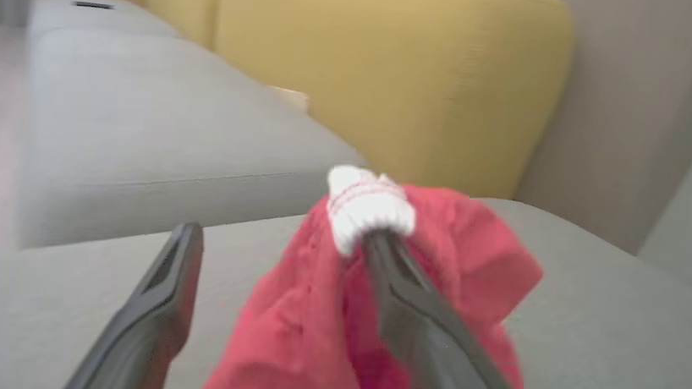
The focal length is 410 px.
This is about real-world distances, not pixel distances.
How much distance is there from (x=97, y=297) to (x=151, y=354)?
250mm

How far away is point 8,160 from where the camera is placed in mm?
1099

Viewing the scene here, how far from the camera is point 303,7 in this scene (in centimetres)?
102.1

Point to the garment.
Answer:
(288, 375)

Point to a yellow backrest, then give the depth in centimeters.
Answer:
(398, 61), 77.9 centimeters

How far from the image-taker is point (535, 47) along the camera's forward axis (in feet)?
2.42

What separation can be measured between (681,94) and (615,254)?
35.5 cm

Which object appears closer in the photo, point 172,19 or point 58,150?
point 58,150

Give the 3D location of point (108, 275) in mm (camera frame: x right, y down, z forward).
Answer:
(-183, 63, 295)

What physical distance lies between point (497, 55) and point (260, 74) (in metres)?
0.72

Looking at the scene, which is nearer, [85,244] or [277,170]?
[85,244]

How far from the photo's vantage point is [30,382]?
19.9 centimetres

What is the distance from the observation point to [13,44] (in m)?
2.26

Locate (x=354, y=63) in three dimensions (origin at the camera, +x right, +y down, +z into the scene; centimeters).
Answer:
(1.7, -27.2, 87.3)

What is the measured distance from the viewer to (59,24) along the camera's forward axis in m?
1.26

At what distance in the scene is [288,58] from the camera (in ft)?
3.57

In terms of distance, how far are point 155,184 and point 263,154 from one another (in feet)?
0.61

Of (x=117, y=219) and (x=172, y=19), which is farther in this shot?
(x=172, y=19)

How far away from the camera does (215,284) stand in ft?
1.02
